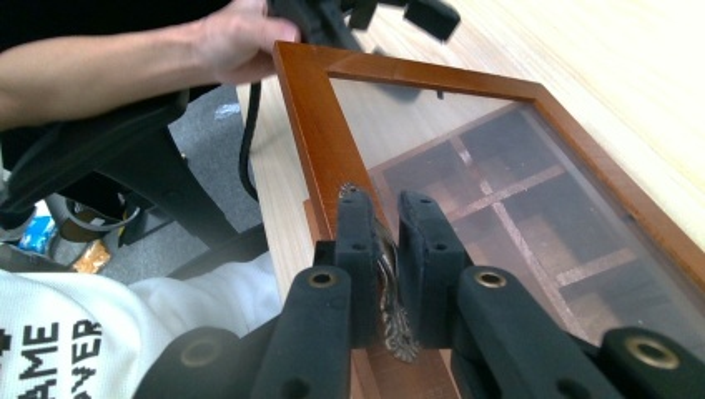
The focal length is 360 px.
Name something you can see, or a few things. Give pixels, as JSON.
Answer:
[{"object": "small ornate metal clasp", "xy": [391, 291]}]

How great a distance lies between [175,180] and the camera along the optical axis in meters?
0.493

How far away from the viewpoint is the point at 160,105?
1.164 ft

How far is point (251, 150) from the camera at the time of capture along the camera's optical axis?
1.428 ft

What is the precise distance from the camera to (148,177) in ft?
1.537

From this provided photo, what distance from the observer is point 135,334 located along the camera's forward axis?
33.2 cm

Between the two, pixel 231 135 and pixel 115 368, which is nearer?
pixel 115 368

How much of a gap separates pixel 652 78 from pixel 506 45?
0.130m

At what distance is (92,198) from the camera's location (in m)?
1.433

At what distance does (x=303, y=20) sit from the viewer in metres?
0.227

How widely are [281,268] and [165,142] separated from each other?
0.245m

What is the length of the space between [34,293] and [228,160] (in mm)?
1348

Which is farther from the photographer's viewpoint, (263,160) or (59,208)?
(59,208)

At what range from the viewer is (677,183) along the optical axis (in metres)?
0.254

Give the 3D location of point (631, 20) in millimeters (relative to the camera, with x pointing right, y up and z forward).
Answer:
(259, 165, 333)

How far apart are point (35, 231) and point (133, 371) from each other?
1.800 meters

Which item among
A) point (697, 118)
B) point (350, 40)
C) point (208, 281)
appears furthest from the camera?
point (208, 281)

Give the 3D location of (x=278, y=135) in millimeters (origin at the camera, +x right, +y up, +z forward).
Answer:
(-87, 76, 431)
